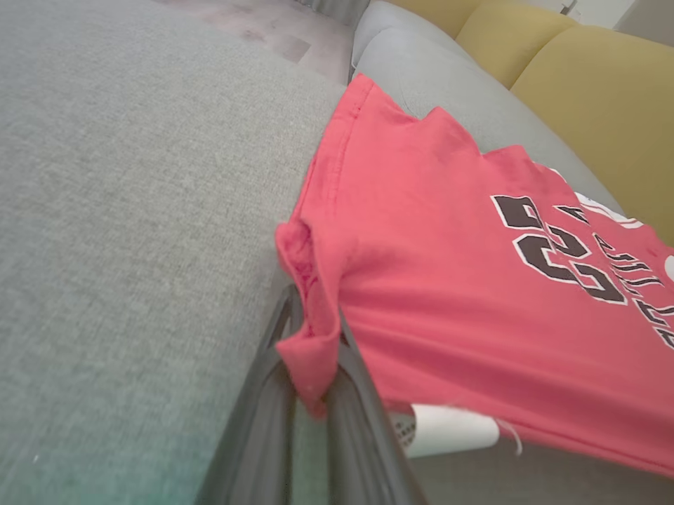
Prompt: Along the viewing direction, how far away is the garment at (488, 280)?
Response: Roughly 182 mm

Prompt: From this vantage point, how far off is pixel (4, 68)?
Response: Roughly 155 mm

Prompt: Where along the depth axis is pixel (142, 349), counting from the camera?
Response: Roughly 100 mm

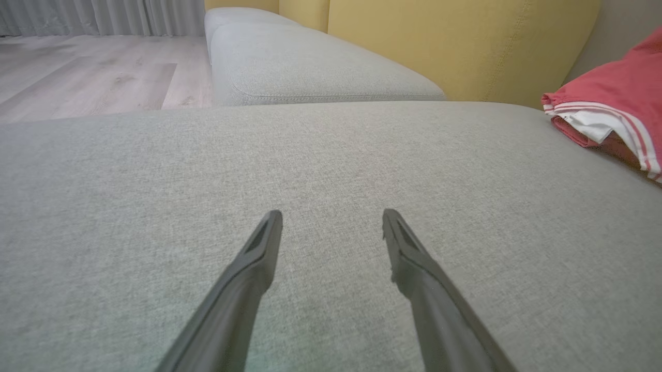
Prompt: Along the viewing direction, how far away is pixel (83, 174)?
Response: Roughly 165 mm

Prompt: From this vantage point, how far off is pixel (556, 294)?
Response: Roughly 135 mm

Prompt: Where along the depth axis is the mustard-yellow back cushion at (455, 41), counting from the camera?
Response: Roughly 662 mm

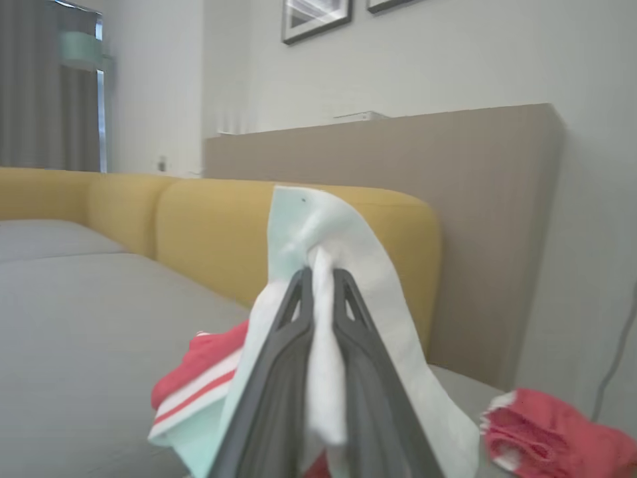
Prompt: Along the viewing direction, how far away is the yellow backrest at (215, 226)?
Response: Roughly 1043 mm

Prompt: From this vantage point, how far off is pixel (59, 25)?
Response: Roughly 2610 mm

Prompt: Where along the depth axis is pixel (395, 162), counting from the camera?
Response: Roughly 912 mm

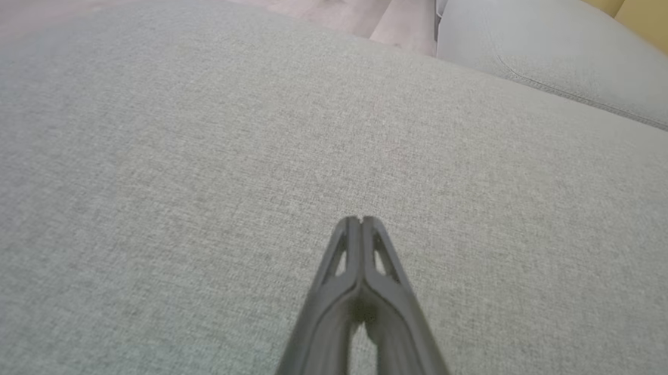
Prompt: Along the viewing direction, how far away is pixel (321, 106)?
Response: Roughly 250 mm

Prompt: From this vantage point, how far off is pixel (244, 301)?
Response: Roughly 143 mm

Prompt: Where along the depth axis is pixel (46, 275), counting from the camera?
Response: Roughly 139 mm

